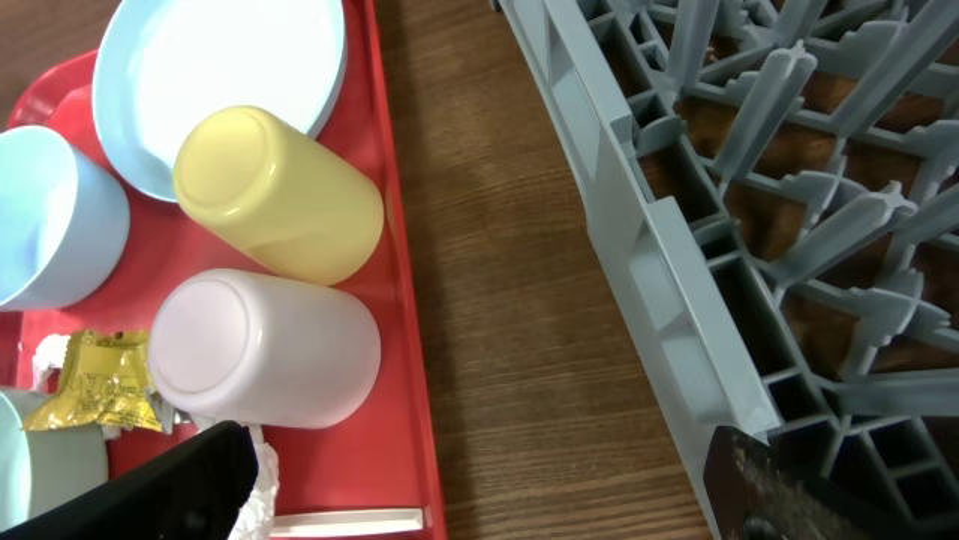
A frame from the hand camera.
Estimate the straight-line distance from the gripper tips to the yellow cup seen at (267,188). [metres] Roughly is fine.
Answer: 0.15 metres
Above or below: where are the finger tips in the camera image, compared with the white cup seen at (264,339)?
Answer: Below
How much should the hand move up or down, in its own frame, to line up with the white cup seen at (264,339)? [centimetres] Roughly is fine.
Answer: Down by 3 centimetres
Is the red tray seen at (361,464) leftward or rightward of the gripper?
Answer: Left
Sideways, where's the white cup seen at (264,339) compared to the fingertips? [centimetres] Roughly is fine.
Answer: Left by 8 centimetres
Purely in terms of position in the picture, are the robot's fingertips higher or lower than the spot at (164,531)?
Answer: Higher
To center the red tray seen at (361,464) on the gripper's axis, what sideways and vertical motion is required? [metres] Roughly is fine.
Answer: Left by 0.06 metres; down by 0.12 metres
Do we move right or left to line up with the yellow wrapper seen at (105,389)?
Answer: Left
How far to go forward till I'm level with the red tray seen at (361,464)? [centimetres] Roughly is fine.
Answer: 11 centimetres
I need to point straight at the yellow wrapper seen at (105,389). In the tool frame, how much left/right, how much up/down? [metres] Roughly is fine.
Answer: Left by 0.19 metres; down by 0.08 metres
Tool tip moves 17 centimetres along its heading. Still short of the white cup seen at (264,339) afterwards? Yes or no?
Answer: No
